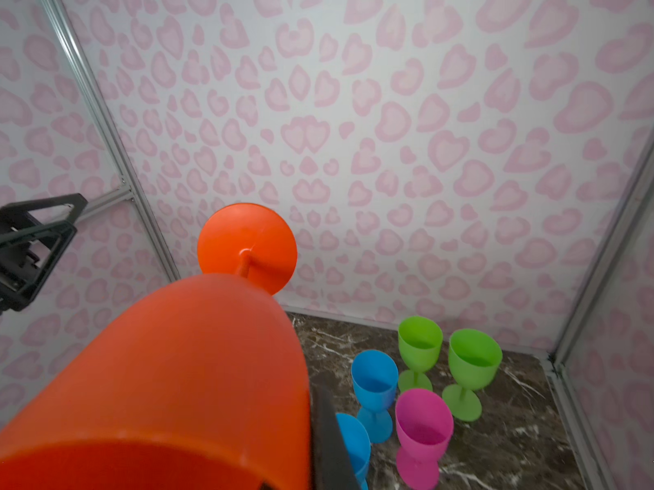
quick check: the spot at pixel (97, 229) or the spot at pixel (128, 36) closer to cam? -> spot at pixel (128, 36)
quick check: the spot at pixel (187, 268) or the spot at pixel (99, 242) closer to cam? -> spot at pixel (99, 242)
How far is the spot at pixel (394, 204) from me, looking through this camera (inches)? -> 25.7
